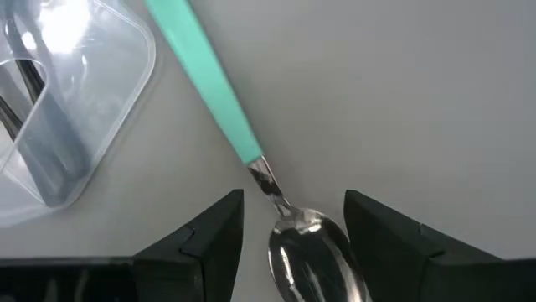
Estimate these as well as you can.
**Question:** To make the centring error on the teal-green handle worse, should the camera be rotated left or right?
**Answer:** Right

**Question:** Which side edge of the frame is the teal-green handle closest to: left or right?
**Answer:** Left

